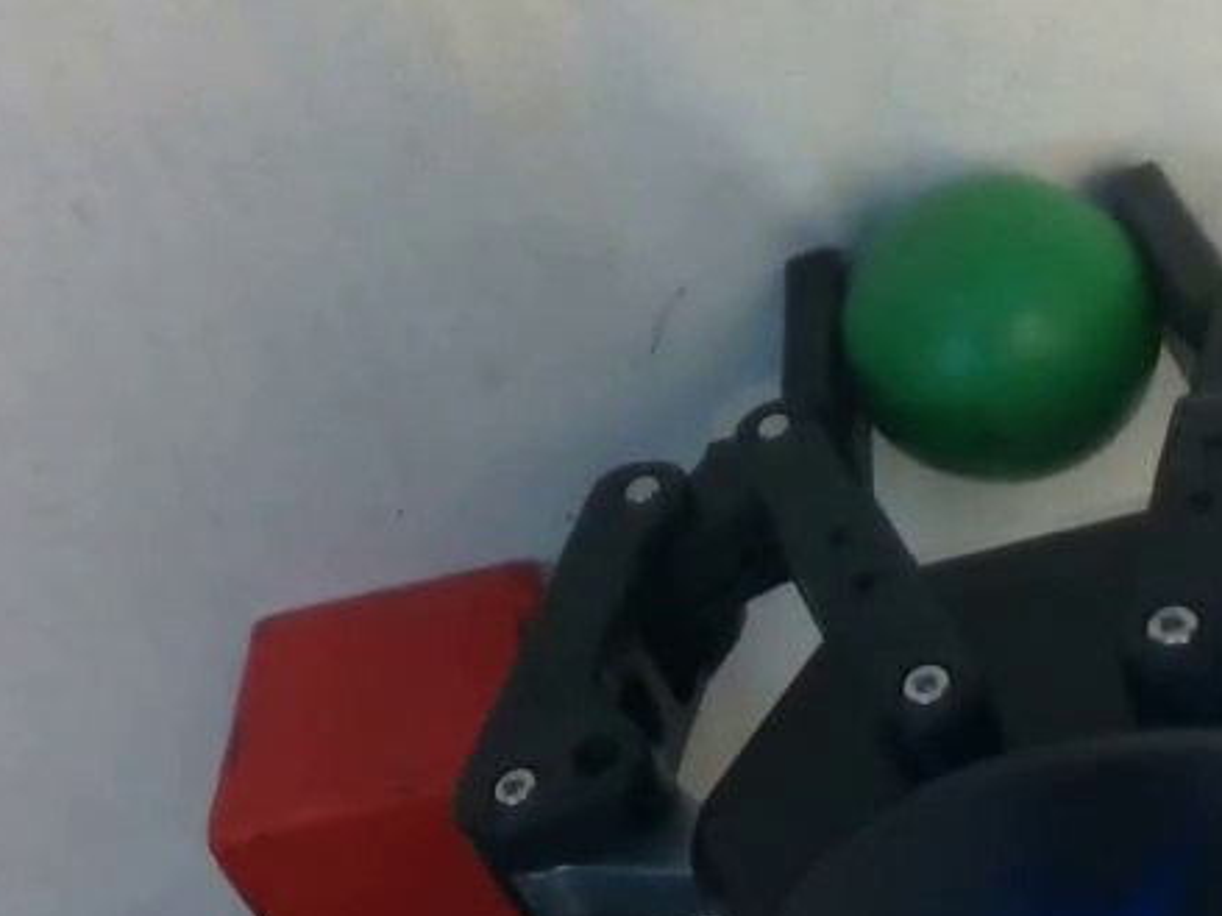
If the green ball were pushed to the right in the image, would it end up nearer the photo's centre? no
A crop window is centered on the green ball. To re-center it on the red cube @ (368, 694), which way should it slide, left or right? left
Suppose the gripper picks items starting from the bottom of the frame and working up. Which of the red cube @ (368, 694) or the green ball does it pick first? the red cube
